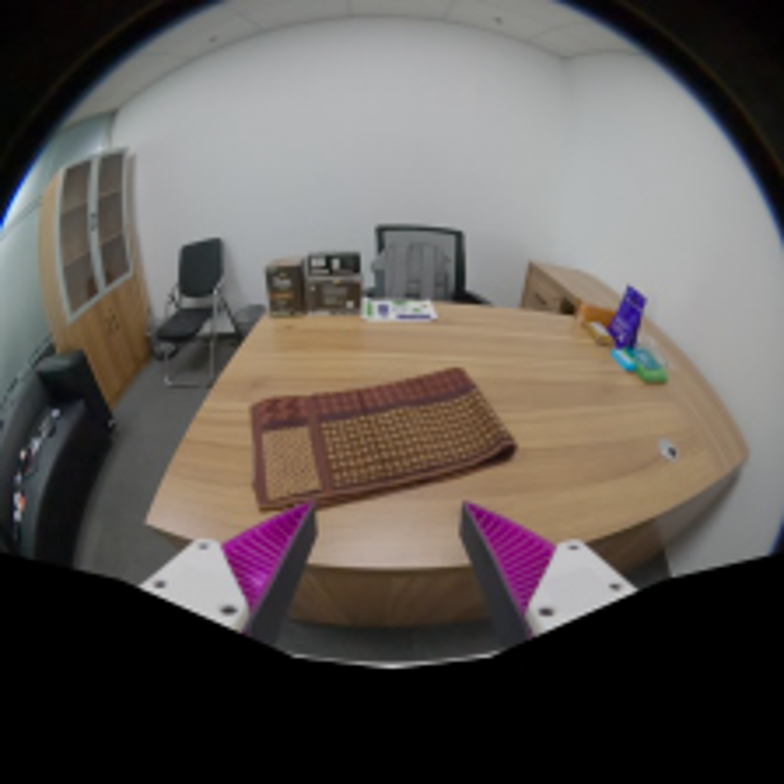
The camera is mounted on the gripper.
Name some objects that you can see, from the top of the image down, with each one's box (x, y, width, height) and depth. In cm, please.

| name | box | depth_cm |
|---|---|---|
| gray mesh office chair | [368, 224, 122, 80] | 119.4 |
| gray mesh office chair | [154, 238, 88, 150] | 161.8 |
| black box | [304, 252, 56, 24] | 69.3 |
| brown cardboard box | [266, 259, 38, 59] | 70.6 |
| wooden cabinet | [522, 262, 59, 53] | 135.8 |
| brown cardboard box | [304, 276, 60, 39] | 74.3 |
| purple package | [609, 287, 39, 63] | 71.7 |
| orange box | [574, 304, 42, 22] | 81.3 |
| green package | [630, 346, 38, 39] | 62.4 |
| blue package | [612, 350, 25, 21] | 66.9 |
| brown checkered cloth | [252, 368, 262, 140] | 42.3 |

